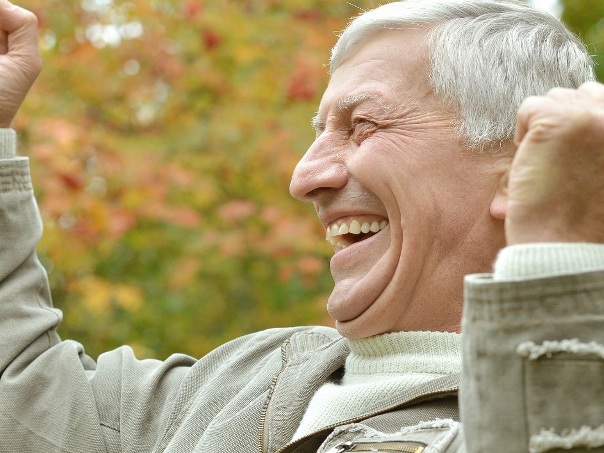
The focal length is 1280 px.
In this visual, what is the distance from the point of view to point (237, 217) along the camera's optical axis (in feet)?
17.2

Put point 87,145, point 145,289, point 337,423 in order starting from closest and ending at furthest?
point 337,423 → point 87,145 → point 145,289

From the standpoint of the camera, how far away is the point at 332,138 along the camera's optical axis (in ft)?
5.66

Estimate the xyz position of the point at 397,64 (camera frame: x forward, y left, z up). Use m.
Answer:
(1.69, -0.12, 0.21)

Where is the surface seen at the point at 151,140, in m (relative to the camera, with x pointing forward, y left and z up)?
(5.15, 0.61, 0.35)

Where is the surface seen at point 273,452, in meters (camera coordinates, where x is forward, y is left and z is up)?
(1.58, 0.04, -0.28)

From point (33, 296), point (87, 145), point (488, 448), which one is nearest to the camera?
point (488, 448)

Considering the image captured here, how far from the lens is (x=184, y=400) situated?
6.11 ft

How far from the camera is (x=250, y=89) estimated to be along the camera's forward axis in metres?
5.21

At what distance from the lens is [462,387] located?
1.14m

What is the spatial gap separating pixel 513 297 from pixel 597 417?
12 cm

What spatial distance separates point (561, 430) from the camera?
109cm

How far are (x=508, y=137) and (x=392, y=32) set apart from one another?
0.23 meters

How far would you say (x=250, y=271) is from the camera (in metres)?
5.85

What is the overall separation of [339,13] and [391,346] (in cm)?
433

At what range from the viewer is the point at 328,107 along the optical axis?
1.73 m

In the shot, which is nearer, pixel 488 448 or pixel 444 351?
pixel 488 448

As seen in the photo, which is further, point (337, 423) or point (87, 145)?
point (87, 145)

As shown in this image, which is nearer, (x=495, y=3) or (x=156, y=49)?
(x=495, y=3)

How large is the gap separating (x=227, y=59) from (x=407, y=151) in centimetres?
381

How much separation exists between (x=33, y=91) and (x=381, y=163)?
3.47 meters

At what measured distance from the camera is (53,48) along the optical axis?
5.31 metres

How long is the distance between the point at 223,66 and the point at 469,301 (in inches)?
171
